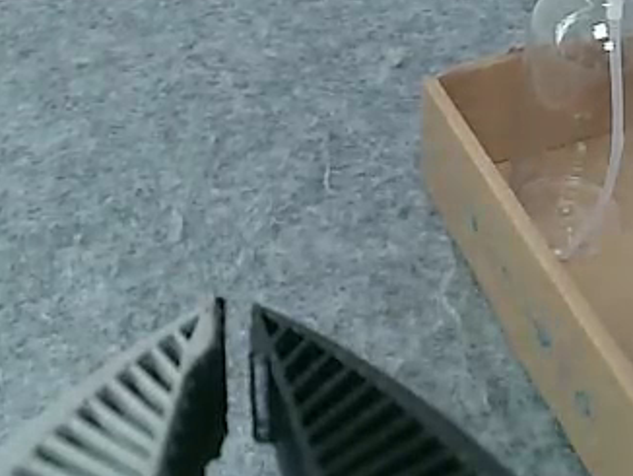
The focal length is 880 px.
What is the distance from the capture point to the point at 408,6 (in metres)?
0.340

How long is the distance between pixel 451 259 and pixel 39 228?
131mm

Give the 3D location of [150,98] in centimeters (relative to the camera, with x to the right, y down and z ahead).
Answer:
(-5.9, -5.0, 31.2)

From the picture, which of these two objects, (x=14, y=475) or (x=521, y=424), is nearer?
(x=14, y=475)

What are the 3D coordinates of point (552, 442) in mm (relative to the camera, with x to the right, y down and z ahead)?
(64, 55, 245)

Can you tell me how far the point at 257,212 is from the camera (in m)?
0.285

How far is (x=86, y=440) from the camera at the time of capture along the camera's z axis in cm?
9.7

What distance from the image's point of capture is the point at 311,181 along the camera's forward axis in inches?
11.51

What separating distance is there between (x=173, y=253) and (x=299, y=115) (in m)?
0.069

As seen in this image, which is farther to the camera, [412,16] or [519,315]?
[412,16]

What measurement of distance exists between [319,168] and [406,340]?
0.068m

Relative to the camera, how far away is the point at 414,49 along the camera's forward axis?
32.5 centimetres

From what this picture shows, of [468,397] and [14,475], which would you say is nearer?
[14,475]

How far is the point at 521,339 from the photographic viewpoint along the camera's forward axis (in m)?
0.248

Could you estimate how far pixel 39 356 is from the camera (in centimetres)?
25.5

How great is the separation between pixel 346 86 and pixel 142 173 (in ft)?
0.261

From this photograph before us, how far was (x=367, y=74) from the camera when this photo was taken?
31.9 centimetres
